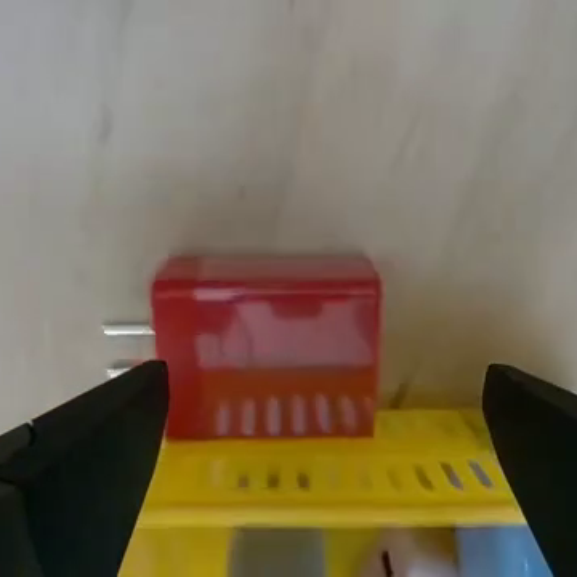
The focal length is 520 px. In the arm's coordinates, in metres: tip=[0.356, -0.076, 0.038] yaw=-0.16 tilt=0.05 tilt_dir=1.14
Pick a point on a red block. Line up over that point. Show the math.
Red block: at (266, 347)
Spot straight below the gripper: (315, 347)
Gap right in the image ≈ -0.012 m
Gap up in the image ≈ 0.000 m
Image right, in the arm's axes = (cos(yaw), sin(yaw)) = (cos(-0.16), sin(-0.16)) = (0.987, -0.159)
Image up, in the arm's axes = (-sin(yaw), cos(yaw)) = (0.159, 0.987)
Move = gap right × image right + gap up × image up = -0.012 × (0.987, -0.159) + 0.000 × (0.159, 0.987) = (-0.012, 0.002) m
Target = tip + move = (0.356, -0.076) + (-0.012, 0.002) = (0.344, -0.074) m
Length of the move = √((-0.012)² + 0.002²) = 0.012 m
Lined up to begin with (within 0.02 m)? 0.012 < 0.02, so yes
